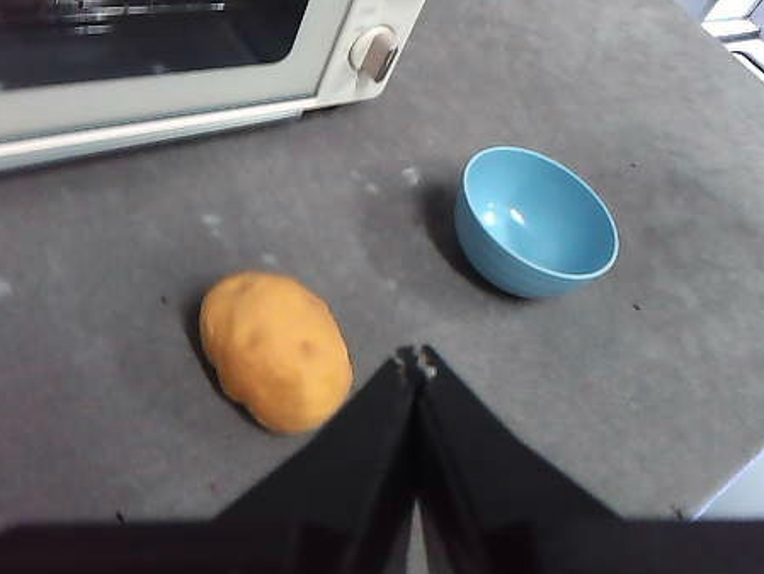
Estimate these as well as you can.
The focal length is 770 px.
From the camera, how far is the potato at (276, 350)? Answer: 38.7 cm
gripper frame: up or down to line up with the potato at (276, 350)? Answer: down
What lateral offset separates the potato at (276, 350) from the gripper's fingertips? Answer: 7.0 cm to the left
